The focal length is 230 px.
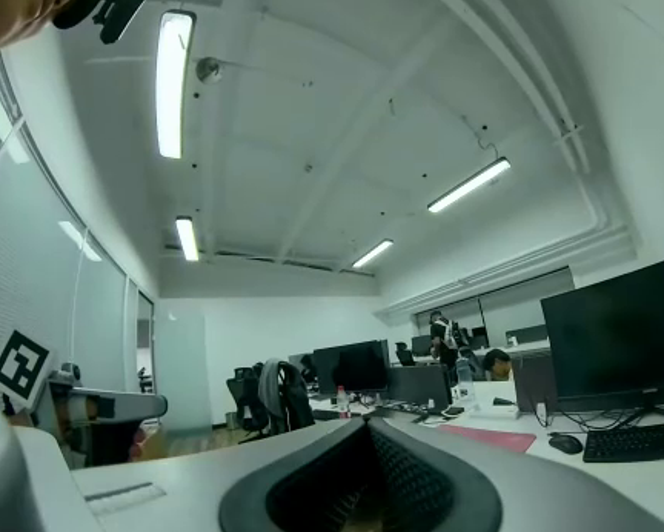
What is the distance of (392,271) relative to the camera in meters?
5.78

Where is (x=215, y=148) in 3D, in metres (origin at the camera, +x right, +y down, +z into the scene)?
(-1.404, -1.430, 2.606)

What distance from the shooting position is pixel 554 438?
365 millimetres

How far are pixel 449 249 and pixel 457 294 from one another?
0.92 meters

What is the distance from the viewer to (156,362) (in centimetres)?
336.7

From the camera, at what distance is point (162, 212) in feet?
11.50

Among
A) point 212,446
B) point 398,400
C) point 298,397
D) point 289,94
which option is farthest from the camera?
point 212,446

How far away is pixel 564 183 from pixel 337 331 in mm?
5161

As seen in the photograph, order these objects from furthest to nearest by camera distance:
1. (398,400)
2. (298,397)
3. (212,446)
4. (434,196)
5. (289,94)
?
(434,196) > (212,446) > (289,94) > (398,400) > (298,397)

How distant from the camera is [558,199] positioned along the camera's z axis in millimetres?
2446

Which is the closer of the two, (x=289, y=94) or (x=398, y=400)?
(x=398, y=400)

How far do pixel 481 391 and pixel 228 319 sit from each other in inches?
172.53

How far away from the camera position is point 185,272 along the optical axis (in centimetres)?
434.0

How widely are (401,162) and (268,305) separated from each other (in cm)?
366.9

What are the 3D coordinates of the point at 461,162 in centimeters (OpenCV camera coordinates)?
(178.2, -154.2, 289.3)

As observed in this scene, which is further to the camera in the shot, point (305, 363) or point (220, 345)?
point (220, 345)

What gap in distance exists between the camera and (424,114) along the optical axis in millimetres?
2293

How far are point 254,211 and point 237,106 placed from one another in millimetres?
1869

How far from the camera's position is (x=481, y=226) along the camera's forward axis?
3631mm

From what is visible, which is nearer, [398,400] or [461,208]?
[398,400]

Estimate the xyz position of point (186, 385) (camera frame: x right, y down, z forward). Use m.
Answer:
(-2.612, 1.961, 3.426)

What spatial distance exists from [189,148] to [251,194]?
1112 mm

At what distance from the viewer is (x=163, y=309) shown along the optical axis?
3845 millimetres
